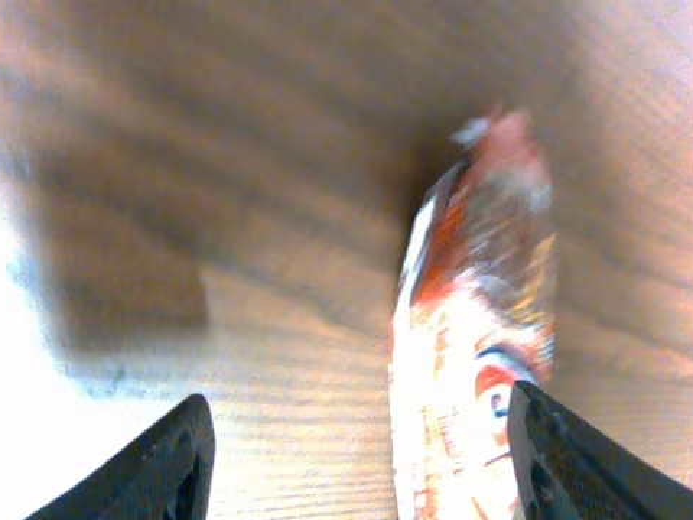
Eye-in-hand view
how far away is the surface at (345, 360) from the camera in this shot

About 137 mm.

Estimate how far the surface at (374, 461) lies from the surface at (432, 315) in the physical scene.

About 60 mm.

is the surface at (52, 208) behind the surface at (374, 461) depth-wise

No.

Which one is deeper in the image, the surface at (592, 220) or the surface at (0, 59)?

The surface at (592, 220).

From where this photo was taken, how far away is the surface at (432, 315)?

About 123 mm.

